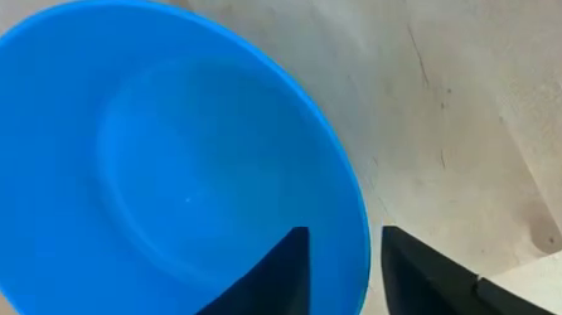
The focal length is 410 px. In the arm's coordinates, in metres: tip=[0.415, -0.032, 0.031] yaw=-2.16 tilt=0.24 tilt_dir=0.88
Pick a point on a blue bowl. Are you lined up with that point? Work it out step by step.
Blue bowl: at (148, 150)
Spot straight below the gripper: (355, 246)
Offset right in the picture ≈ -0.081 m
Offset up in the picture ≈ 0.013 m
Picture right, in the arm's axes = (cos(yaw), sin(yaw)) = (cos(-2.16), sin(-2.16)) = (-0.556, -0.831)
Picture up, in the arm's axes = (-sin(yaw), cos(yaw)) = (0.831, -0.556)
Move = offset right · picture right + offset up · picture up = -0.081 · (-0.556, -0.831) + 0.013 · (0.831, -0.556) = (0.056, 0.060) m
Goal = tip + move = (0.415, -0.032) + (0.056, 0.060) = (0.471, 0.028) m
Distance to move = √(0.056² + 0.060²) = 0.082 m
Lined up (within 0.02 m)? 0.082 ≥ 0.02, so no
